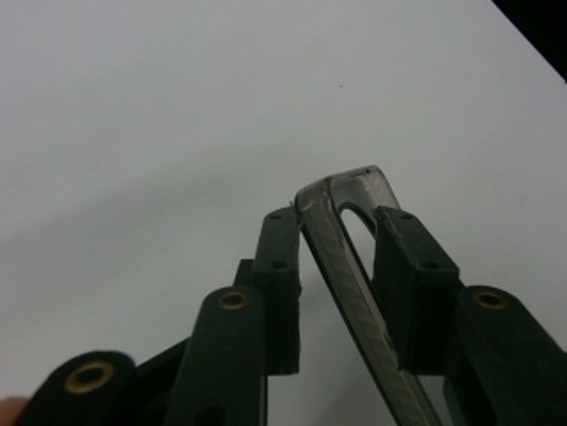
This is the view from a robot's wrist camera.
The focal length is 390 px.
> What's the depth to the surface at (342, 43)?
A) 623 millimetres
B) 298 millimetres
B
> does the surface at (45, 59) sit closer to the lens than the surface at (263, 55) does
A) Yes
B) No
A
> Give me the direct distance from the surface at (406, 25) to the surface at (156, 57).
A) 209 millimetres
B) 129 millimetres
A
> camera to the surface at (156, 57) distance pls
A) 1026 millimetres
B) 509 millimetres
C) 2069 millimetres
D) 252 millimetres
D
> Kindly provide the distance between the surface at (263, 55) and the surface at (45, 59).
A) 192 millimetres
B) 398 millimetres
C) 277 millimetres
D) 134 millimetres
D
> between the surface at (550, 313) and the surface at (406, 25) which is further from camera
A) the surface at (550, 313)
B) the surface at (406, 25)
B
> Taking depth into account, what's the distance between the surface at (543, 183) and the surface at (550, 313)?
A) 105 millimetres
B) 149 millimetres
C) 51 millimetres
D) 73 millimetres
A
